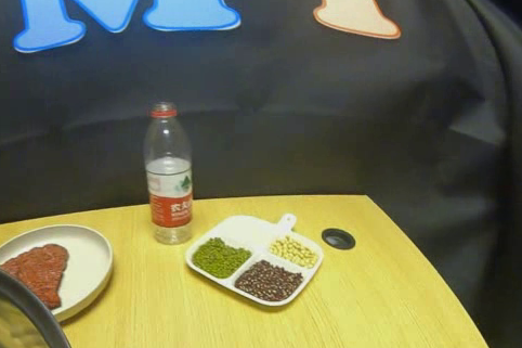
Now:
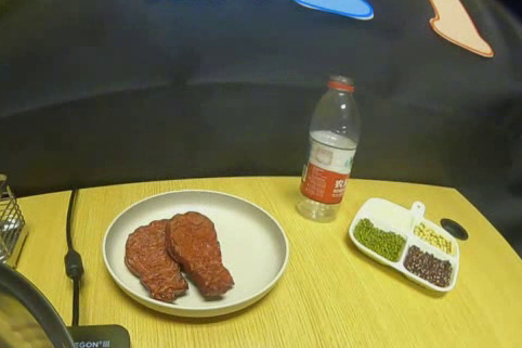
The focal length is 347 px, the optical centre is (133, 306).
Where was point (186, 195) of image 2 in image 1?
[53, 230]
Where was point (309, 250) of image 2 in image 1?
[145, 272]
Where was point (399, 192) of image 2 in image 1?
[280, 206]
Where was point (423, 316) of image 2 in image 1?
[246, 331]
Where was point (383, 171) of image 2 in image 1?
[265, 186]
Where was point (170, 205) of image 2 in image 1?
[39, 239]
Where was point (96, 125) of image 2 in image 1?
out of view
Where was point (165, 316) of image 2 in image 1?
hidden
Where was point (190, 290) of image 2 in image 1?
hidden
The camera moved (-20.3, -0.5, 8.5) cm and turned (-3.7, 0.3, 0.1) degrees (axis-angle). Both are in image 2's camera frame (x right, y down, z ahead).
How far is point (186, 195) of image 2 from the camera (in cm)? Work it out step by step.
Match in image 1: (53, 230)
Lens distortion: too large to triangulate
Estimated depth ≈ 43.4 cm
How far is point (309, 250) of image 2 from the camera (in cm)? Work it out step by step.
Match in image 1: (145, 272)
Lens distortion: too large to triangulate
Estimated depth ≈ 38.2 cm
